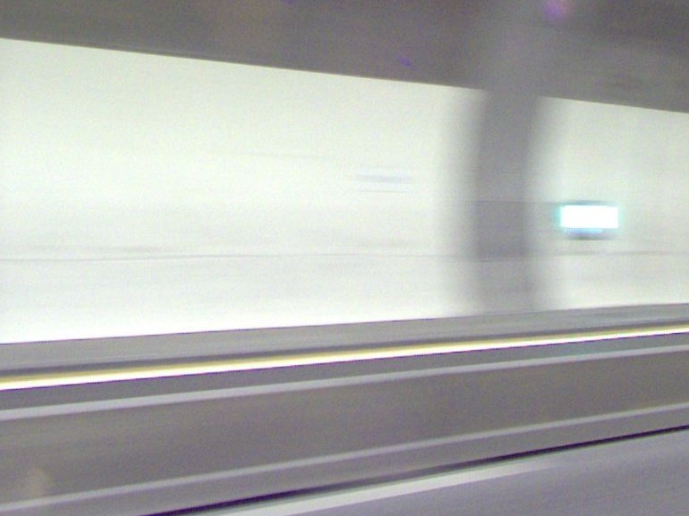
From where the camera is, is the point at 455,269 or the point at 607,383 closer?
the point at 607,383

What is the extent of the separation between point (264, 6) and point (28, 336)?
423cm

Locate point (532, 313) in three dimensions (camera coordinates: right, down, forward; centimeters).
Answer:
(253, 71, 1184)

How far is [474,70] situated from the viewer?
11.5 m

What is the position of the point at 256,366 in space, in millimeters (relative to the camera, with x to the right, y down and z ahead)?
(-804, 947, 8021)

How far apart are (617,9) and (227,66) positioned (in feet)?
18.9

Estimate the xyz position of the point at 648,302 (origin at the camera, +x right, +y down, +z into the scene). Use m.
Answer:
(4.70, 0.65, 13.54)

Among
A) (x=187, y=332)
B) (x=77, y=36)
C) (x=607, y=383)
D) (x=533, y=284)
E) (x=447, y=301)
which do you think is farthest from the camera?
(x=533, y=284)

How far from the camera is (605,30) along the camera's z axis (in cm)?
1220

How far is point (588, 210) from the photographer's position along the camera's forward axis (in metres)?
13.1

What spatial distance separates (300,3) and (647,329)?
5755 mm

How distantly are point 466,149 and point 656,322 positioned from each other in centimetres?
334

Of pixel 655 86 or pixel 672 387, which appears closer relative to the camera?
pixel 672 387

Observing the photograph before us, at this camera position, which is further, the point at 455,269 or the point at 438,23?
the point at 455,269

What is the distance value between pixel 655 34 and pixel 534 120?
2.27m

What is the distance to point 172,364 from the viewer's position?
801cm

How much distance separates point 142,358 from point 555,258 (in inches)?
270

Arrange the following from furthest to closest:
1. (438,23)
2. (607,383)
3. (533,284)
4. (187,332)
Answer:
(533,284) → (438,23) → (187,332) → (607,383)

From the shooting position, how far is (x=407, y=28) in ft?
35.1

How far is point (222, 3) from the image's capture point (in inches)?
374

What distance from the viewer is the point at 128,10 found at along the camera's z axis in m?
9.09

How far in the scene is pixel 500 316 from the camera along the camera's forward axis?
11.5 m

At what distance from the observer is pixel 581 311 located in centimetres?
1231
